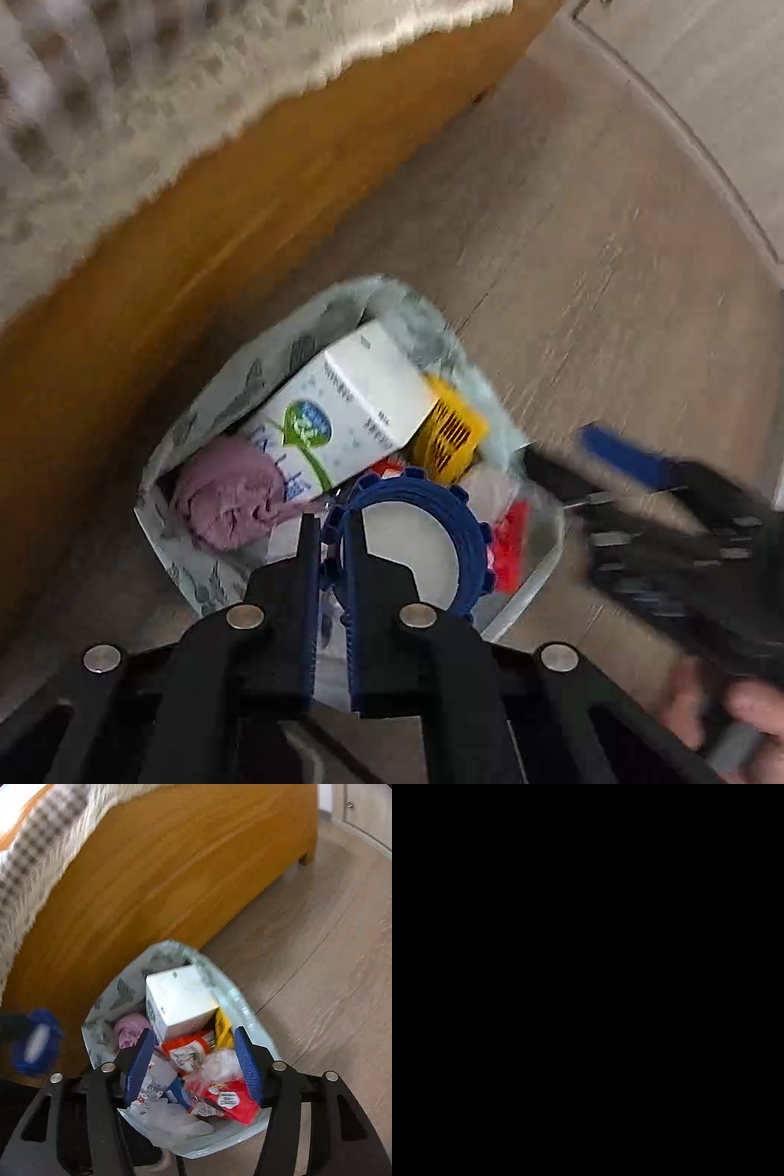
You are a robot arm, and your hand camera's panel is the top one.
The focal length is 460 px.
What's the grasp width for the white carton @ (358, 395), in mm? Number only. 78
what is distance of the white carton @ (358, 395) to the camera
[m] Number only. 0.287
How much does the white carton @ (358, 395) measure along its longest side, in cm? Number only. 11.5
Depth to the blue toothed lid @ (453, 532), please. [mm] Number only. 140
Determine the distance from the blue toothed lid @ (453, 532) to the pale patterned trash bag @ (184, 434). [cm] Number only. 17.3
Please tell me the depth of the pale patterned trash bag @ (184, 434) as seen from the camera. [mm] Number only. 259
